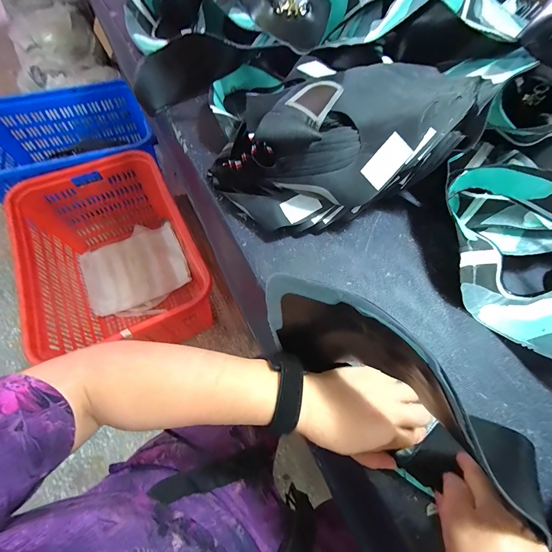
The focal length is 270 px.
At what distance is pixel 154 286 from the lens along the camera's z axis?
1.125 m

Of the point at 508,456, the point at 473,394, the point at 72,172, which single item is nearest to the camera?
the point at 508,456

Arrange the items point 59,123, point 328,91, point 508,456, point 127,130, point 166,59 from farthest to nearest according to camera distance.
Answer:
point 127,130
point 59,123
point 166,59
point 328,91
point 508,456

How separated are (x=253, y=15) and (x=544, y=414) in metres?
0.607

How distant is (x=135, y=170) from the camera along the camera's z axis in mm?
1019

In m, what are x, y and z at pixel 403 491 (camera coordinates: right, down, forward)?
(0.114, 0.192, 0.245)

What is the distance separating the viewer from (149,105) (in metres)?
0.437

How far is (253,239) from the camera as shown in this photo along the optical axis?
0.366 m

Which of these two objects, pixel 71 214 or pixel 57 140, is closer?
pixel 71 214

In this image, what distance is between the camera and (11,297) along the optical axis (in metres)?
1.141

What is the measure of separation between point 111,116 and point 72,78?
1.197 feet

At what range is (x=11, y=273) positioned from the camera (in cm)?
119.5

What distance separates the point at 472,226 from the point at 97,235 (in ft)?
4.423

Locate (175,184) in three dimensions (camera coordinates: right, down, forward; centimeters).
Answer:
(-50.4, -45.9, 137.3)

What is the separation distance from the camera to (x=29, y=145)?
1.323 metres

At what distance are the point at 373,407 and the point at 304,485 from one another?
793 mm

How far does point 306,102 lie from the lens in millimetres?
318

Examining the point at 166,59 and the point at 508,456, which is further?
the point at 166,59

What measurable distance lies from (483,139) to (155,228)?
4.064ft

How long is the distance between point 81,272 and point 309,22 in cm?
116.4

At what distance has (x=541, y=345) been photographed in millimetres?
292

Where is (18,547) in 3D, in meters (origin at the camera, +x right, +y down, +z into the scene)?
(-0.133, 0.140, 0.141)

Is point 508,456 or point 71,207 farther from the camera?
point 71,207
